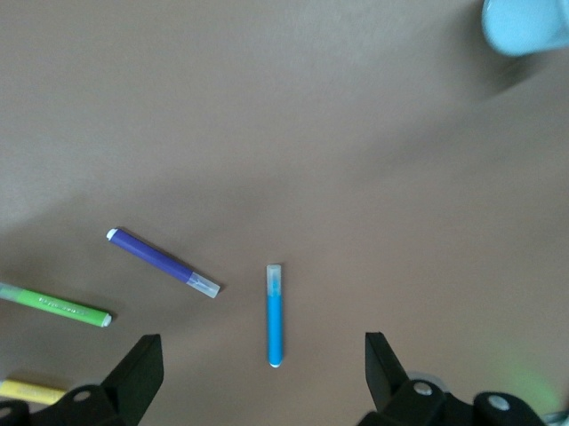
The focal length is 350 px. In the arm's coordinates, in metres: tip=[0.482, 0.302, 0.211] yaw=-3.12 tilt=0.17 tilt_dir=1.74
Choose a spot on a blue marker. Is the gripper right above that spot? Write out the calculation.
Blue marker: pixel (275, 319)
Going straight down, the gripper lands at: (269, 213)
Error right in the image ≈ 0.003 m
Error up in the image ≈ -0.126 m
Image right, in the arm's axes = (cos(yaw), sin(yaw)) = (cos(-3.12), sin(-3.12)) = (-1.000, -0.022)
Image up, in the arm's axes = (-sin(yaw), cos(yaw)) = (0.022, -1.000)
Move = error right × image right + error up × image up = 0.003 × (-1.000, -0.022) + (-0.126) × (0.022, -1.000) = (-0.006, 0.126) m
Goal = tip + move = (0.482, 0.302) + (-0.006, 0.126) = (0.476, 0.428) m
Distance to move = √((-0.006)² + 0.126²) = 0.126 m
Lined up (within 0.02 m)? 0.126 ≥ 0.02, so no
